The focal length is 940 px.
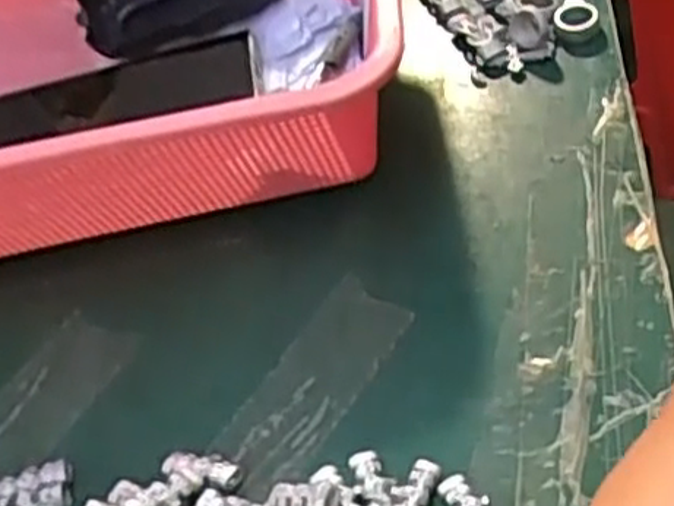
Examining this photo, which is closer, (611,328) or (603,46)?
(611,328)

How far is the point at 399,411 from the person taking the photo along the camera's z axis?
392 mm

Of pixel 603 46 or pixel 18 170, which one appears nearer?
pixel 18 170

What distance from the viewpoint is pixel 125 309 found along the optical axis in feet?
1.55

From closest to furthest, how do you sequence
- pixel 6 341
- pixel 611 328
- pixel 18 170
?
pixel 611 328, pixel 18 170, pixel 6 341

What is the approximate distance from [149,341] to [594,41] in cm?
27.7

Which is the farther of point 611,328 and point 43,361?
point 43,361

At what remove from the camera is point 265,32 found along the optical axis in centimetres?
54.3

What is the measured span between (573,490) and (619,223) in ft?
0.45

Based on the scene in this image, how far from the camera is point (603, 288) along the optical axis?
1.319ft

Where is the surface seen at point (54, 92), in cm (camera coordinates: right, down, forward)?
(-15.0, -9.1, 59.5)

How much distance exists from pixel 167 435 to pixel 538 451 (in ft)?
0.50

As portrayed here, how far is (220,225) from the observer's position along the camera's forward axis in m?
0.49

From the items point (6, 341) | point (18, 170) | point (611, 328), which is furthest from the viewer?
point (6, 341)

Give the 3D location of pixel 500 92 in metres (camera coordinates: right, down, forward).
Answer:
(0.089, -0.087, 0.505)

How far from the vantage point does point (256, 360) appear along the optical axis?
43.3cm

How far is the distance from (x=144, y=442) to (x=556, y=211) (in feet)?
0.67

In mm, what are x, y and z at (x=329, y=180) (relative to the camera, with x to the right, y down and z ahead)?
(0, -35, 476)

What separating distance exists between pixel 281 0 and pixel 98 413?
0.814 ft

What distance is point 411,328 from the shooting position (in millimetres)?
420

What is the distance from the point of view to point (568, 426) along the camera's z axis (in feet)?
1.19

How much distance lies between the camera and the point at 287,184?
1.563 feet

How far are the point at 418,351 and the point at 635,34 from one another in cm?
95.6
